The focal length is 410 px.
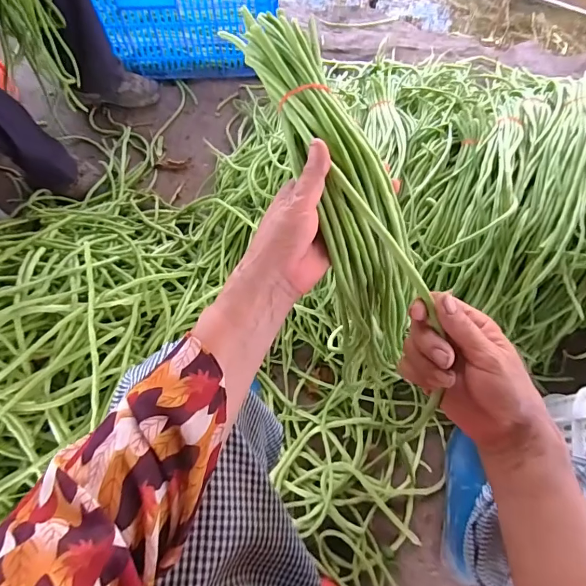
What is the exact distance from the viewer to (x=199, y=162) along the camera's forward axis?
93.6 centimetres

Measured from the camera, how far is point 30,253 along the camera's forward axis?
2.241 ft

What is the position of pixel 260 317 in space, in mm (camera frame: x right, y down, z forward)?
(-24, 16, 309)

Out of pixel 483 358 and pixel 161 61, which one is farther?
pixel 161 61

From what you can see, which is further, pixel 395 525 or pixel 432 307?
pixel 395 525

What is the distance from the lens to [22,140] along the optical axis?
0.740 meters

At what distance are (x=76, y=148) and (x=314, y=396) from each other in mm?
801

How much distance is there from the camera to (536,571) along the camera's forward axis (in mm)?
290

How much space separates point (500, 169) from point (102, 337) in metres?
0.688

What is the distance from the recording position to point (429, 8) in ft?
6.158

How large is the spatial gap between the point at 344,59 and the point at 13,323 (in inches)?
39.64

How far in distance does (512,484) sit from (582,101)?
66.6 centimetres

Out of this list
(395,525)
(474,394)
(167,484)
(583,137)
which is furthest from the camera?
(395,525)

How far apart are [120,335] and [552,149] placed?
77.9cm

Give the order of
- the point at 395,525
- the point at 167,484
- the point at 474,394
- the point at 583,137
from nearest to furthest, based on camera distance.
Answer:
the point at 167,484 < the point at 474,394 < the point at 583,137 < the point at 395,525

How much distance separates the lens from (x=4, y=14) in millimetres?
648

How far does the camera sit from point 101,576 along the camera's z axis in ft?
0.810

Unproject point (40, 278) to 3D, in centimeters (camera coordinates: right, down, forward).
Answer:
(-40.1, -2.7, 64.8)

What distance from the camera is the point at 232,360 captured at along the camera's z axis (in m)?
0.301

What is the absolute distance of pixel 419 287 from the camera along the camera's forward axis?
0.316m

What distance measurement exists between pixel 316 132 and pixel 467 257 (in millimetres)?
437

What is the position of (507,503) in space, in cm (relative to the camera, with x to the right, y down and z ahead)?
(15.3, 14.7, 30.9)
